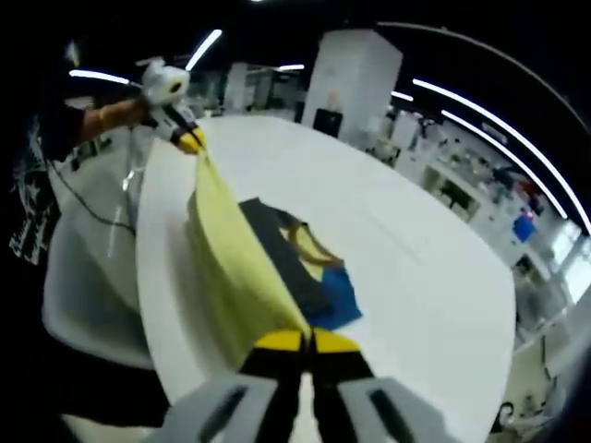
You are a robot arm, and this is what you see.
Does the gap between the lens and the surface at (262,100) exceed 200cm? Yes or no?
yes

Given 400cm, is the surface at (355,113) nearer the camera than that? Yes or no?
yes

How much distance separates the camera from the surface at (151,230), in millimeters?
The camera is 335mm from the surface at (151,230).

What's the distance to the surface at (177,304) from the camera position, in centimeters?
Approximately 24.3cm.

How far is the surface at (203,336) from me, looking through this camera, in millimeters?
Roughly 220mm.

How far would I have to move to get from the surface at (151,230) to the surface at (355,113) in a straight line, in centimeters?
I'd say 309.1cm.

